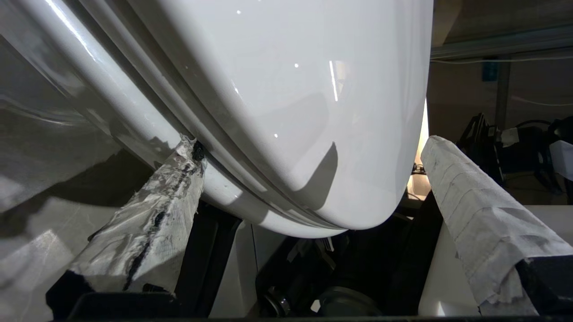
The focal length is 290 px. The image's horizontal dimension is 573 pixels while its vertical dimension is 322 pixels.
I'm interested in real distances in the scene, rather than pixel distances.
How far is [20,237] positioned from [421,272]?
0.53 metres

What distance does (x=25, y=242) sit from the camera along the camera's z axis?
41.1cm

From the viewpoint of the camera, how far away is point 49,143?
0.44 meters

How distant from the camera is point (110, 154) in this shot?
503 millimetres

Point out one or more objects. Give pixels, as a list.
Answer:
- lid (287, 90)

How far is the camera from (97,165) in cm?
48.6

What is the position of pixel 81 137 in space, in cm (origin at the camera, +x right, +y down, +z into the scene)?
(-33.0, -4.5, 46.9)

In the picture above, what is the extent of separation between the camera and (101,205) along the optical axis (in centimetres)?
48.5

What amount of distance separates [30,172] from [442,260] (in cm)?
55.8

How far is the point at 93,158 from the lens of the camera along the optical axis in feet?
1.58

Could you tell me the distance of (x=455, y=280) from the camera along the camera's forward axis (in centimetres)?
30.2

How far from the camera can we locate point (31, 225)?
1.370 feet

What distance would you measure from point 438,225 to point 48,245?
548mm

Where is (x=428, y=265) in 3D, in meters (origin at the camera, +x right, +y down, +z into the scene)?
(0.163, 0.115, 0.334)
